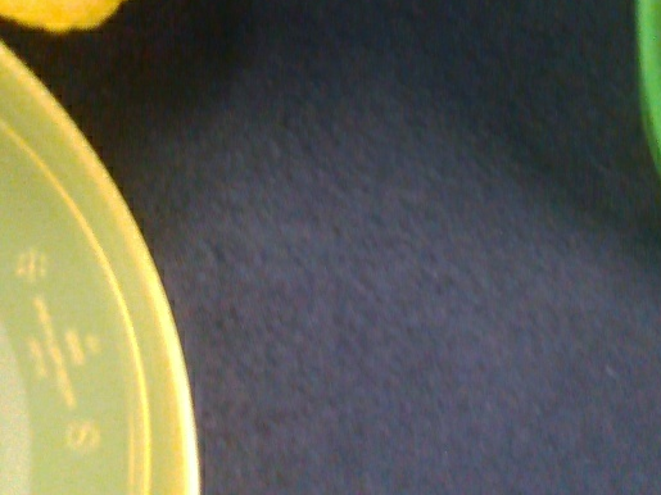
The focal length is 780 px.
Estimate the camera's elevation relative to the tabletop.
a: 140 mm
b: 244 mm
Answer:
a
